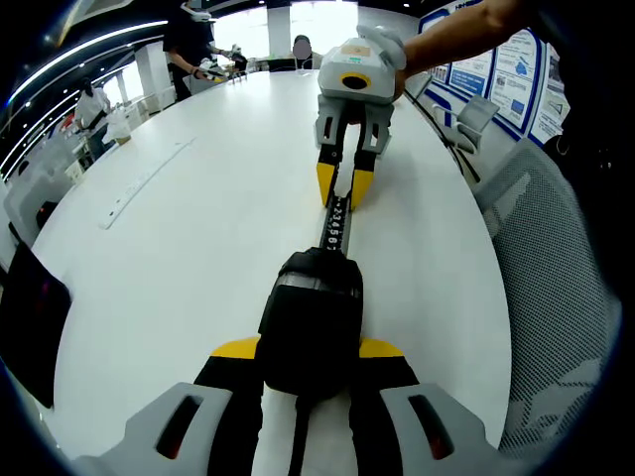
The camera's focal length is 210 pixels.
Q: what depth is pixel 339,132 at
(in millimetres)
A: Depth: 213 mm.
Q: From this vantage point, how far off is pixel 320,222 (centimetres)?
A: Pixel 320,222 sits about 23.3 cm away.
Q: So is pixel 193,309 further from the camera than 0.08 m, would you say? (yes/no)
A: Yes
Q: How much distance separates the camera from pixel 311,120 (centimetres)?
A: That's 43.8 cm.
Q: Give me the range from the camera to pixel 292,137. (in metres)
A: About 0.372 m.
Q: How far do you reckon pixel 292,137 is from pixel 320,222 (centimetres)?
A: approx 23.5 cm
